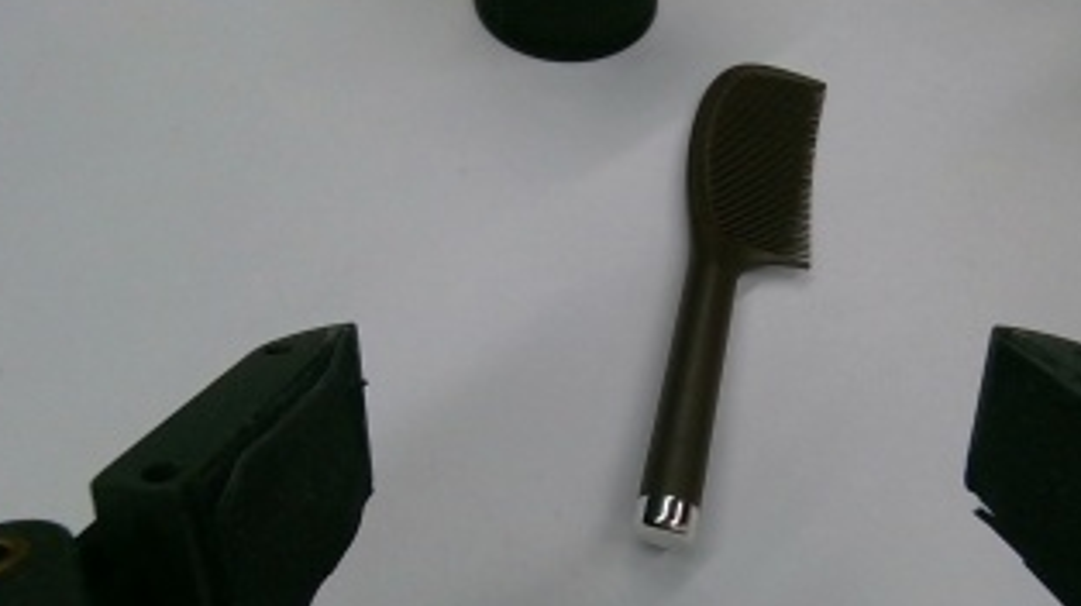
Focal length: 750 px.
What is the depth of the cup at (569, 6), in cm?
32.3
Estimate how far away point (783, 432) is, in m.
0.253
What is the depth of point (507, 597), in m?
0.222
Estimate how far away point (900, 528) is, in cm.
24.1
